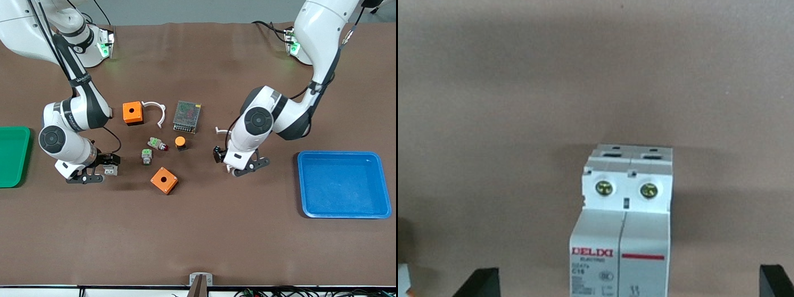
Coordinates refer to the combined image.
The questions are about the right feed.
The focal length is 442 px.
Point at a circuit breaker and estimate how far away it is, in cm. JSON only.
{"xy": [622, 267], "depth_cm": 16.0}
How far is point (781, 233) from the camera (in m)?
0.23
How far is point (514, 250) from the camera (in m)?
0.23
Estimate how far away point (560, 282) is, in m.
0.24
